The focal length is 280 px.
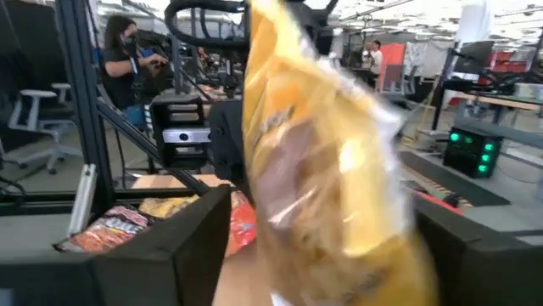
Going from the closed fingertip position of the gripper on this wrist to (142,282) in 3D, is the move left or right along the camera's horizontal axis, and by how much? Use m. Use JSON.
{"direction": "left", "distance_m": 0.033}

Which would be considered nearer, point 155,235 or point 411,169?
point 155,235

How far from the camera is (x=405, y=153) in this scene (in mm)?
3560

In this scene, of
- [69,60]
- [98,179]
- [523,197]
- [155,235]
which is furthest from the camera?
[523,197]

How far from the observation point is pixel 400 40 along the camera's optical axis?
4550mm

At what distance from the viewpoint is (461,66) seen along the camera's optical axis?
3.526 metres

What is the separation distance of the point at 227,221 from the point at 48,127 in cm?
355.7

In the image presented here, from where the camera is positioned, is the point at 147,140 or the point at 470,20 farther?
the point at 470,20

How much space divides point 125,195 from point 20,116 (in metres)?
2.957

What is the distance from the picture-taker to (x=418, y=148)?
377.1 cm

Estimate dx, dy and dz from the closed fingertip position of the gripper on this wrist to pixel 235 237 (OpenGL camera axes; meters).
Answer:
(-0.066, -0.118, -0.327)

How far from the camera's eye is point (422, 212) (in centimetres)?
7.6

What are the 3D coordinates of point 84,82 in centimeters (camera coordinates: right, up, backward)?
(-33.3, 12.1, -49.1)

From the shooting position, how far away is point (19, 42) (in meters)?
2.766

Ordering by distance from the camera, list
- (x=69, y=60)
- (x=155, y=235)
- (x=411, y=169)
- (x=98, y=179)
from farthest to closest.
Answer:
(x=411, y=169)
(x=98, y=179)
(x=69, y=60)
(x=155, y=235)

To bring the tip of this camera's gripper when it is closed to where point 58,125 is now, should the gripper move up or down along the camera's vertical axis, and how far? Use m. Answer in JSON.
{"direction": "up", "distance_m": 0.284}

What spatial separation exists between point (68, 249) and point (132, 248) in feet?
1.566

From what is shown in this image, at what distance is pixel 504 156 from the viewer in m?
3.053

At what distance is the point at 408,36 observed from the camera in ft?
14.767

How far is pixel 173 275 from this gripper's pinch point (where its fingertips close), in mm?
59

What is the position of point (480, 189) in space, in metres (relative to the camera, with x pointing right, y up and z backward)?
(1.961, -0.367, -2.551)

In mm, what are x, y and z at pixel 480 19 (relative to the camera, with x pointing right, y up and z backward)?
(2979, 1856, -3875)

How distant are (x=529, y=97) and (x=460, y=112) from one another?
0.735 m

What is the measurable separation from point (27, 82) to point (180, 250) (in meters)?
3.751

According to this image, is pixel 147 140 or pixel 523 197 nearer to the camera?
pixel 147 140

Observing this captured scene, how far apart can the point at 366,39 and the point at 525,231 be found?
370.5cm

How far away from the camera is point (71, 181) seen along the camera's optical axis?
2.483 m
